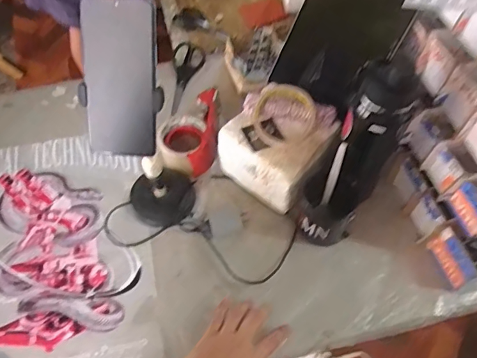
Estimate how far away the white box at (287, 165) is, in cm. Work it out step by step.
Edge pixels: (338, 122), (281, 214)
Real span: about 17.2 cm
Span in pixels = sqrt((338 - 281)^2 + (214 - 122)^2) = 108 px
Focal length: about 450 px
Distance = focal length * real span / span in pixels = 450 * 17.2 / 108 = 71.7 cm
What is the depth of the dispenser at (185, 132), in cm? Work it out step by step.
Edge pixels: (199, 94), (198, 177)
Real span: about 14.5 cm
Span in pixels = sqrt((199 - 198)^2 + (177 - 94)^2) = 83 px
Distance = focal length * real span / span in pixels = 450 * 14.5 / 83 = 78.6 cm
